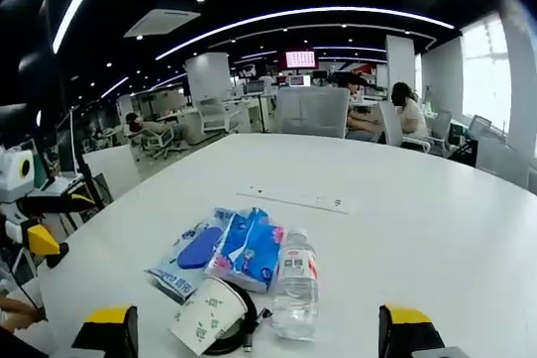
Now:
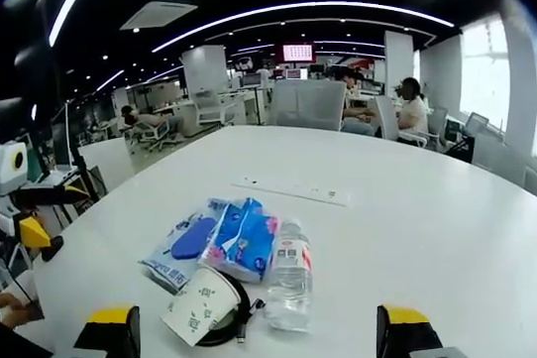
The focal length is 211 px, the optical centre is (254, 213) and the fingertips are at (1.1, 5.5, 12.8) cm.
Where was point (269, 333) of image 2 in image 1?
[276, 342]
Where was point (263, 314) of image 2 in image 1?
[269, 324]
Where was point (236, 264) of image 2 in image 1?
[242, 274]
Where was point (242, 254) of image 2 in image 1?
[248, 264]
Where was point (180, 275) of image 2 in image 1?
[187, 284]
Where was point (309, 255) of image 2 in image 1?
[315, 265]
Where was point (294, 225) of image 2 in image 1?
[300, 235]
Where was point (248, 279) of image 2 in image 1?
[254, 288]
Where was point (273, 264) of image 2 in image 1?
[280, 274]
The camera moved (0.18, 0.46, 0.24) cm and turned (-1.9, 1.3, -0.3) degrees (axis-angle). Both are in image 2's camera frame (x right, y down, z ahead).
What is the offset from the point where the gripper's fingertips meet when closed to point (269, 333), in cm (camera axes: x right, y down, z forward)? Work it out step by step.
In image 1: (276, 342)
Lens distortion: too large to triangulate
Depth by eye ≈ 23.9 cm
Right of the camera ≈ 2.0 cm
Down from the camera ≈ 15.4 cm
Offset = (right, down, depth) - fingertips = (2.0, 15.4, 23.9) - (1.1, 5.5, 12.8) = (0.9, 9.9, 11.1) cm
Would closing now pinch that exact spot? no
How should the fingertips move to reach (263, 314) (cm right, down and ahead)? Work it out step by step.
In image 1: (269, 324)
Lens distortion: too large to triangulate
Depth by eye ≈ 26.3 cm
Right of the camera ≈ 1.1 cm
Down from the camera ≈ 13.7 cm
Offset = (right, down, depth) - fingertips = (1.1, 13.7, 26.3) - (1.1, 5.5, 12.8) = (0.0, 8.2, 13.5) cm
Would closing now pinch that exact spot? no
